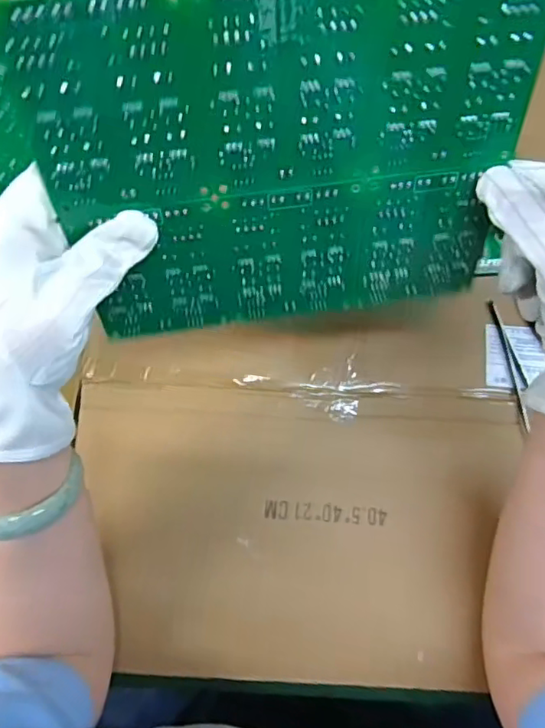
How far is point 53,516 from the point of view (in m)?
0.31

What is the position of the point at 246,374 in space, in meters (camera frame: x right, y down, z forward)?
(-0.020, 0.008, 0.451)

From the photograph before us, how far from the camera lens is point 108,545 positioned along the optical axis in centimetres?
41.5

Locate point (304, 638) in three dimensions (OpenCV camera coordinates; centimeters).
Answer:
(2.2, 18.9, 40.9)

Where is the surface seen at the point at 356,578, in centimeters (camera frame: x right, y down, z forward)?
(6.0, 15.3, 42.1)

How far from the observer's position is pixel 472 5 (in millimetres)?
206

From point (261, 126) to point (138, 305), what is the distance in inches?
4.65

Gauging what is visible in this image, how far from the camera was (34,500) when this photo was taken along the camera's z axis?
0.30 meters

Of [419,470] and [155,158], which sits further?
[419,470]

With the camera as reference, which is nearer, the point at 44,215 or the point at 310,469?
the point at 44,215

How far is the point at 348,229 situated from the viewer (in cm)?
28.2

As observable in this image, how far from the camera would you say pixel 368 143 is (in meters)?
0.25

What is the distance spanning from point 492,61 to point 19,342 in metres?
0.23

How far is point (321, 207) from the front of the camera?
0.883 ft

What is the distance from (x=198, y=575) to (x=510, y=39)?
0.37 metres

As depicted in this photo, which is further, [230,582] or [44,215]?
[230,582]

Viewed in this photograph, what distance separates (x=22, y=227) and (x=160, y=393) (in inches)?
8.60

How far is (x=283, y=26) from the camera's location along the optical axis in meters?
0.20

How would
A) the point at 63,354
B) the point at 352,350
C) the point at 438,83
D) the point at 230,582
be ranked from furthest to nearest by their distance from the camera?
1. the point at 352,350
2. the point at 230,582
3. the point at 63,354
4. the point at 438,83

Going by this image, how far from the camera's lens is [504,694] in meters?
0.36

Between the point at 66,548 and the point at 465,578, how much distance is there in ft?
0.89

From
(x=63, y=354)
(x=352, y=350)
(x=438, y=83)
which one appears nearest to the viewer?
(x=438, y=83)

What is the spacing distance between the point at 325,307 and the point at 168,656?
25.6cm
